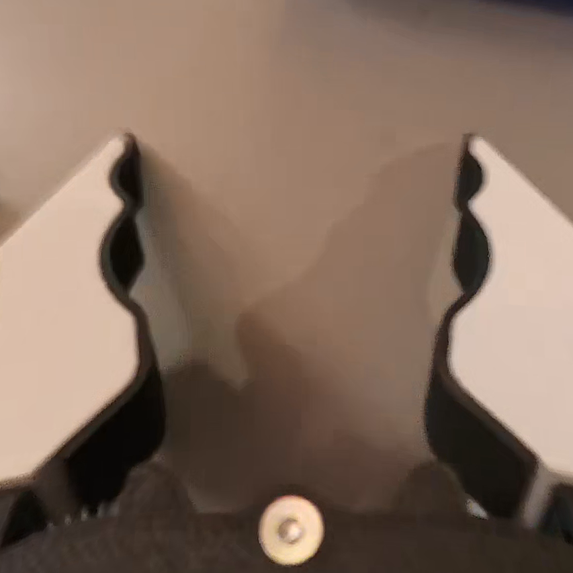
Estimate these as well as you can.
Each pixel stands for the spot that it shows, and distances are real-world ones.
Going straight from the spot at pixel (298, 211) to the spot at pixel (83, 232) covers 66 mm.
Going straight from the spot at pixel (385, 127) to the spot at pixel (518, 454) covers 107 mm.
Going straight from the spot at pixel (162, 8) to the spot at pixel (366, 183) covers 82 mm.
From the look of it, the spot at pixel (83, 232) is 98 mm from the camera.
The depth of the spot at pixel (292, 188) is 150 mm.
